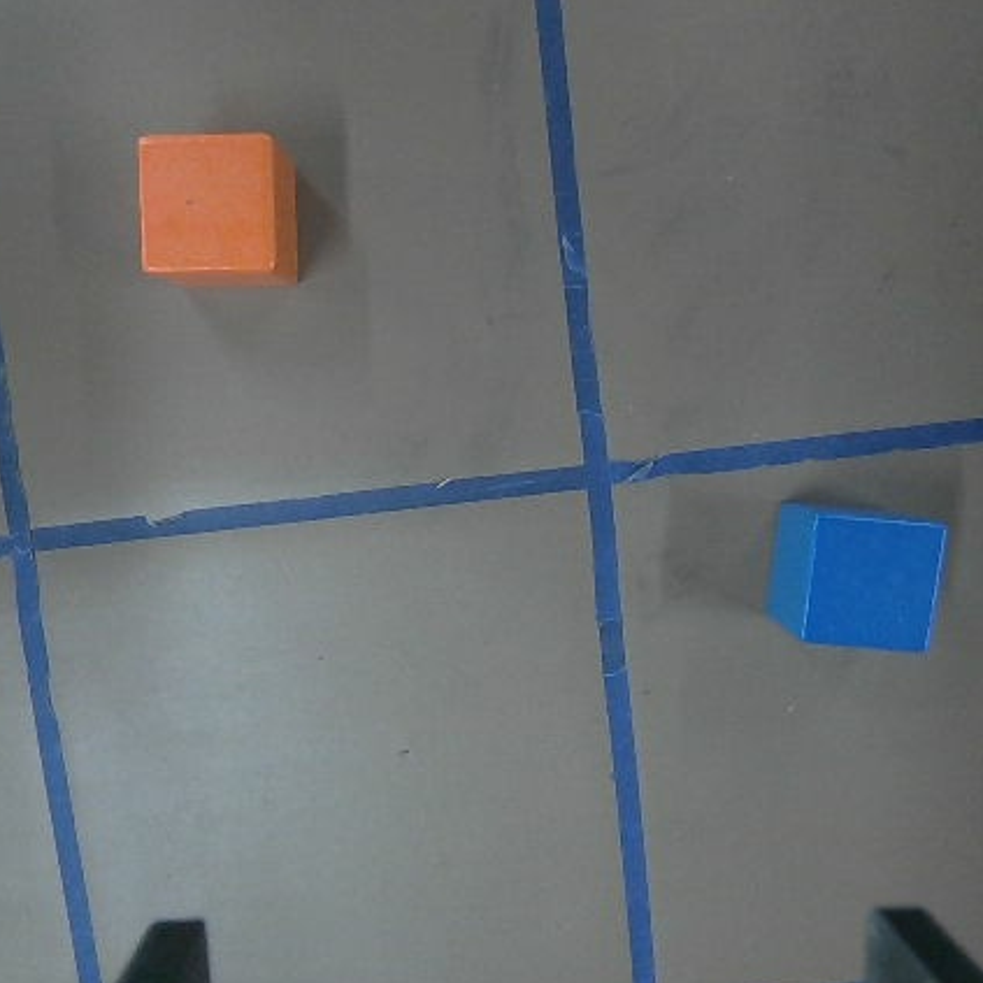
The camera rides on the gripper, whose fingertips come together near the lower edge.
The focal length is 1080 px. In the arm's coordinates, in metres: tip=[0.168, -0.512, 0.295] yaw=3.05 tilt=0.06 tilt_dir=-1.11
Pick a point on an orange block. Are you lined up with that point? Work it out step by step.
Orange block: pixel (217, 189)
Going straight down, the gripper lands at: (505, 644)
Gap right in the picture ≈ -0.101 m
Gap up in the picture ≈ 0.175 m
Picture right, in the arm's axes = (cos(yaw), sin(yaw)) = (cos(3.05), sin(3.05)) = (-0.996, 0.091)
Picture up, in the arm's axes = (-sin(yaw), cos(yaw)) = (-0.091, -0.996)
Move = gap right · picture right + gap up · picture up = -0.101 · (-0.996, 0.091) + 0.175 · (-0.091, -0.996) = (0.085, -0.183) m
Target = tip + move = (0.168, -0.512) + (0.085, -0.183) = (0.253, -0.695) m
Distance to move = √(0.085² + (-0.183)²) = 0.202 m
Lined up (within 0.02 m)? 0.202 ≥ 0.02, so no
